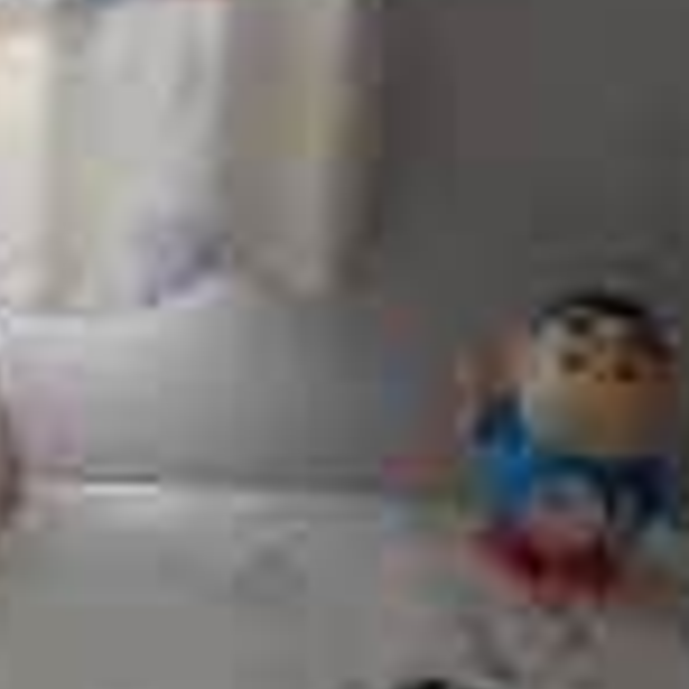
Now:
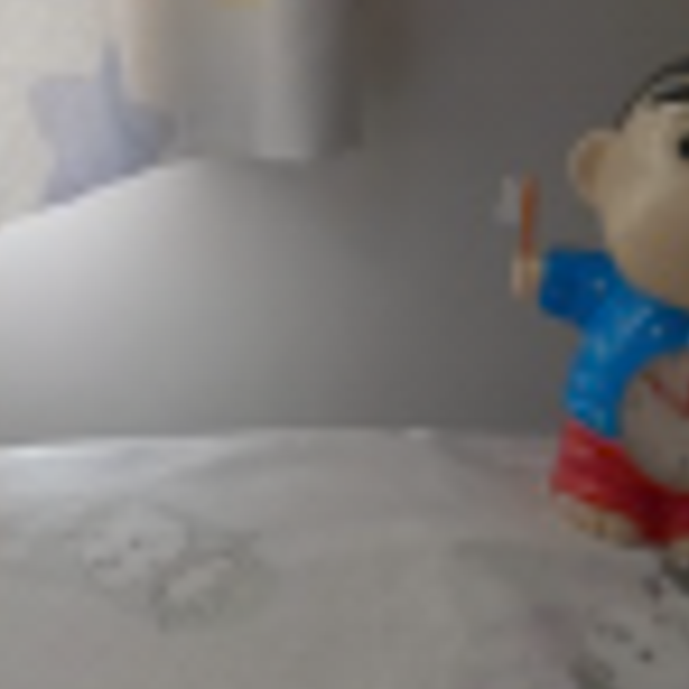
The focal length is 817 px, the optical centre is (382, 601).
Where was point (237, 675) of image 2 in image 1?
[295, 638]
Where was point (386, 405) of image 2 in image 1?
[352, 469]
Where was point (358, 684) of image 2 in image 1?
[362, 647]
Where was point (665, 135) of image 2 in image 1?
[560, 348]
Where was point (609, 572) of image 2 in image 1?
[502, 597]
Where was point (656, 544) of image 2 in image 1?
[532, 583]
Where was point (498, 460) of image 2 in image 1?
[439, 525]
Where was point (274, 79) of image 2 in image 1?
[308, 236]
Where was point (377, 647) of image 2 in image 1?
[371, 629]
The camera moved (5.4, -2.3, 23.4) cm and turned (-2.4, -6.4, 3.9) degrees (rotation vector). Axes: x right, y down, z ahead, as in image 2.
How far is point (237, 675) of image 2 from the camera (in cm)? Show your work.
Same point in image 1: (295, 638)
Lens distortion: small
Without the rotation = (295, 638) rotated by (2.4, 6.4, -3.9) degrees = (388, 606)
Shift in x = 388 - 237 = 151 px
Pixels from centre = 388 - 382 = 6 px
Depth = (focal length * move right - pixels from centre * move ahead) / shift = (817 * 5.4 - 6 * 23.4) / 151 = (4411.8 - 140.4) / 151 = 4271.4 / 151 = 28.3 cm
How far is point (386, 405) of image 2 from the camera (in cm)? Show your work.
Same point in image 1: (352, 469)
Lens distortion: small
Without the rotation = (352, 469) rotated by (2.4, 6.4, -3.9) degrees = (433, 433)
Shift in x = 433 - 386 = 47 px
Pixels from centre = 433 - 382 = 51 px
Depth = (focal length * move right - pixels from centre * move ahead) / shift = (817 * 5.4 - 51 * 23.4) / 47 = (4411.8 - 1193.4) / 47 = 3218.4 / 47 = 68.5 cm
